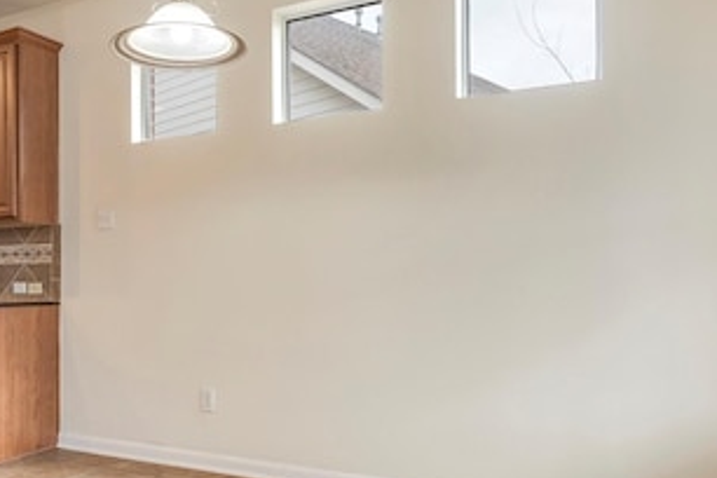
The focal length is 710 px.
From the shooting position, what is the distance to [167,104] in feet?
13.2

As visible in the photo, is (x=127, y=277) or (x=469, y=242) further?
(x=127, y=277)

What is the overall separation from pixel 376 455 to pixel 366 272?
2.83 ft

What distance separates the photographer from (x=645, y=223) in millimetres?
3029

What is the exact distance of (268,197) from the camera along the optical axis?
3.61 metres

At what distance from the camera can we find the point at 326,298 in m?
3.48

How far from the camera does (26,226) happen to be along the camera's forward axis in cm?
410

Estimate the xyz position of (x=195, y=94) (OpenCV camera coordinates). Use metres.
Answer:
(-0.92, -0.81, 3.91)

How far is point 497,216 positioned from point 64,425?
2800 mm

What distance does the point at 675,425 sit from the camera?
2.97m

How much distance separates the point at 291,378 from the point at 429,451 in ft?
2.44

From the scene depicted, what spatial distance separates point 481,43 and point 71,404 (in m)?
3.02

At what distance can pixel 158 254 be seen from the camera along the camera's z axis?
3851 millimetres

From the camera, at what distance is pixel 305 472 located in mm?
3490

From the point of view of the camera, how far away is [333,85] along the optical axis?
11.9ft

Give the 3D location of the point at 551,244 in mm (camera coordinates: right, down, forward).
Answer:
(771, 28, 3136)

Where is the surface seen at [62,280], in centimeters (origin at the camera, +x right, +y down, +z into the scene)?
(-183, 25, 411)

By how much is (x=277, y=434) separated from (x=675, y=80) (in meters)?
2.33

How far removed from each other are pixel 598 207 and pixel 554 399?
81cm

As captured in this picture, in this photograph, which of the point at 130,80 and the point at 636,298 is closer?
the point at 636,298

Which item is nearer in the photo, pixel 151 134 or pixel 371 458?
pixel 371 458
